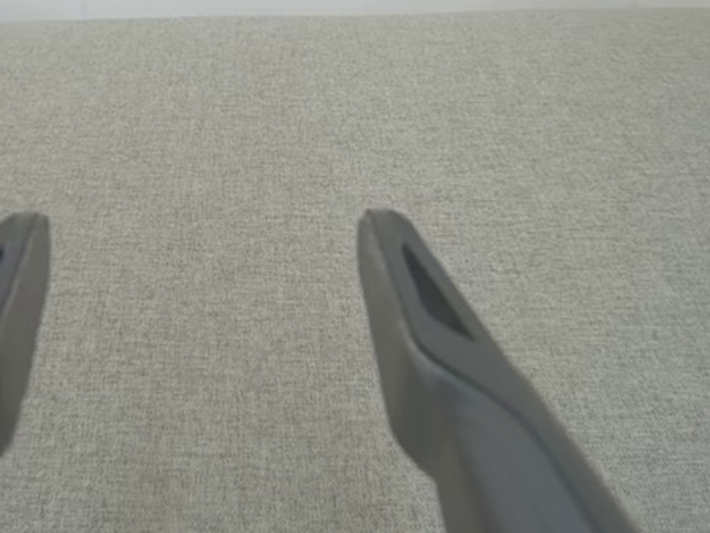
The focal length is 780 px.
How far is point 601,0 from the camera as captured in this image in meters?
0.560

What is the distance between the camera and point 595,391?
253 millimetres

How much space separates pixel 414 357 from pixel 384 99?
0.868 ft

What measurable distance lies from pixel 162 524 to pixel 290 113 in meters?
0.178

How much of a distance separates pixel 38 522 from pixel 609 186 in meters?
0.232

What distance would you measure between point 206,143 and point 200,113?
21mm

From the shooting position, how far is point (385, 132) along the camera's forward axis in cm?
32.4

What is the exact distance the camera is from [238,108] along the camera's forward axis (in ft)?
1.072

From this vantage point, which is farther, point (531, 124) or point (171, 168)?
point (531, 124)

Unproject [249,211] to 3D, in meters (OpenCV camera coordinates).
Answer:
(-0.039, -0.020, 0.284)

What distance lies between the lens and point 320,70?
0.355 metres

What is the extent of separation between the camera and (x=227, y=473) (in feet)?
0.724

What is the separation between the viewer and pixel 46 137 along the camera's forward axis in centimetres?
30.2

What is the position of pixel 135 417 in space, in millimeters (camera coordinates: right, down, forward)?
(-64, 44, 227)

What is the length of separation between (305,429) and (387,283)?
14.2 centimetres

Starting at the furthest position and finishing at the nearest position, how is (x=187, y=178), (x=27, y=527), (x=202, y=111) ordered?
(x=202, y=111), (x=187, y=178), (x=27, y=527)

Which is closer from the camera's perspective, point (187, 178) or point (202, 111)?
point (187, 178)

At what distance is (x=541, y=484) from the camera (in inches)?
2.99

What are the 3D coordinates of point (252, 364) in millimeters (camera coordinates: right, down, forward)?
(-32, 30, 243)

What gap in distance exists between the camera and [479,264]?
0.916ft

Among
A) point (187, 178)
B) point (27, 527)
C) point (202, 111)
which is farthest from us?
point (202, 111)

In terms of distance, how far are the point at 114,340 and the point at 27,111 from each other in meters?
0.132
